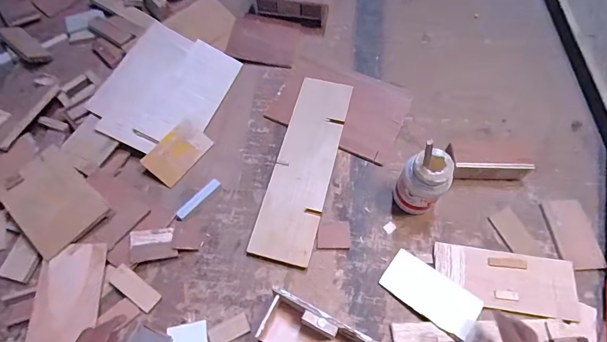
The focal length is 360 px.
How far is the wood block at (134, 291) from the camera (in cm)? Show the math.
Opposite edges: (113, 269), (155, 305)
Physical size ~ 9.3 cm
Size in the image = sqrt((155 - 113)**2 + (305 - 269)**2) = 55 px
Distance from the camera = focal length * physical size / size in the image = 360 * 9.3 / 55 = 60.9 cm
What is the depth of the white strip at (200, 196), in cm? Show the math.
Opposite edges: (177, 217), (218, 180)
Physical size ~ 10.6 cm
Size in the image = sqrt((218 - 177)**2 + (217 - 180)**2) = 55 px
Distance from the camera = focal length * physical size / size in the image = 360 * 10.6 / 55 = 69.4 cm
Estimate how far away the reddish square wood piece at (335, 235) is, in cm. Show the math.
Opposite edges: (317, 236), (350, 236)
Physical size ~ 6.1 cm
Size in the image = 350 - 317 = 33 px
Distance from the camera = focal length * physical size / size in the image = 360 * 6.1 / 33 = 66.5 cm
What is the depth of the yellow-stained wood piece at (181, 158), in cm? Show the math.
Opposite edges: (154, 176), (200, 130)
Physical size ~ 13.3 cm
Size in the image = sqrt((200 - 154)**2 + (176 - 130)**2) = 65 px
Distance from the camera = focal length * physical size / size in the image = 360 * 13.3 / 65 = 73.7 cm
